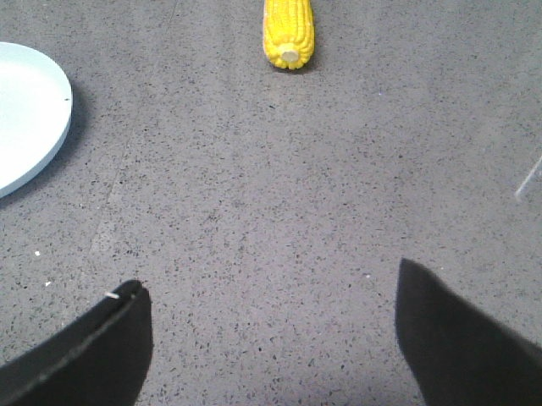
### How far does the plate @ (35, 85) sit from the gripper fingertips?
39.1 cm.

